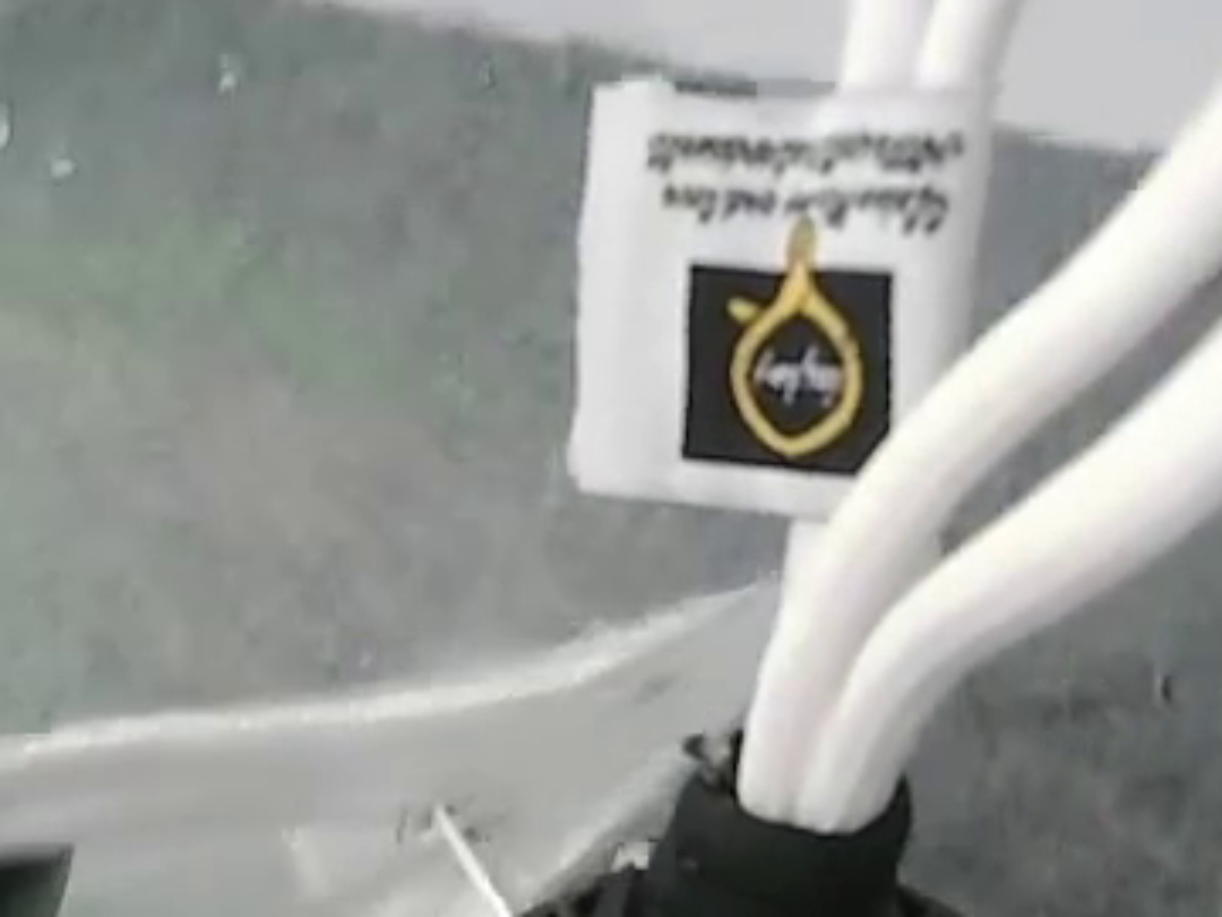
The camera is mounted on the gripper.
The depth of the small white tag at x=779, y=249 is 10.6 cm.
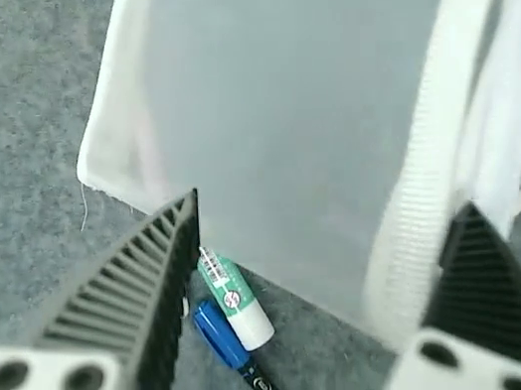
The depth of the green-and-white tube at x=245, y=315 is 24.9 cm.
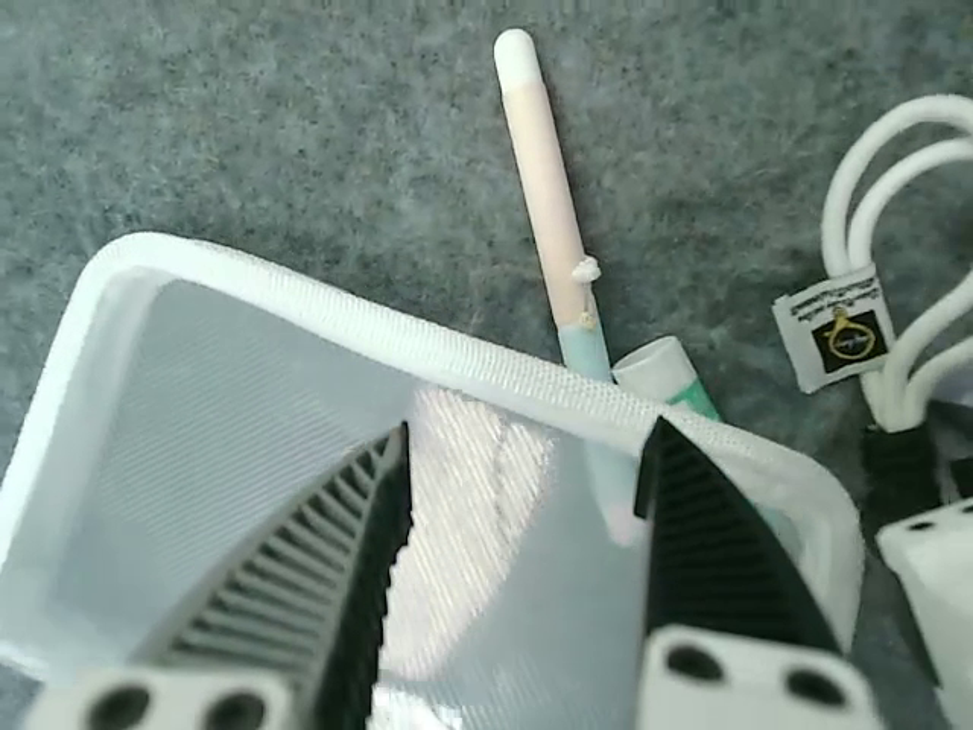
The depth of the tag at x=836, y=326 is 19.4 cm.
